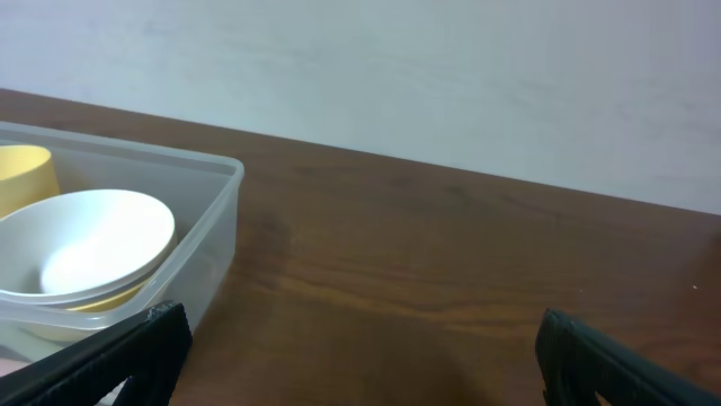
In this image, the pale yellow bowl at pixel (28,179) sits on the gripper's left.
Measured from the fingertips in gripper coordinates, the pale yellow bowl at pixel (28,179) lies 25.1 cm to the left, 2.8 cm down and 18.4 cm forward.
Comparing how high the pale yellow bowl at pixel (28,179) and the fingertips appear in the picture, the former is higher.
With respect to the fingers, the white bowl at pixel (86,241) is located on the left.
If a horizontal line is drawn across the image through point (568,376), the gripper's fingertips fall above it.
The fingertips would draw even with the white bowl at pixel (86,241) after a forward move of 18.6 cm.
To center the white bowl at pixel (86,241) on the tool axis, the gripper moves 22.6 cm to the left and 8.4 cm down.
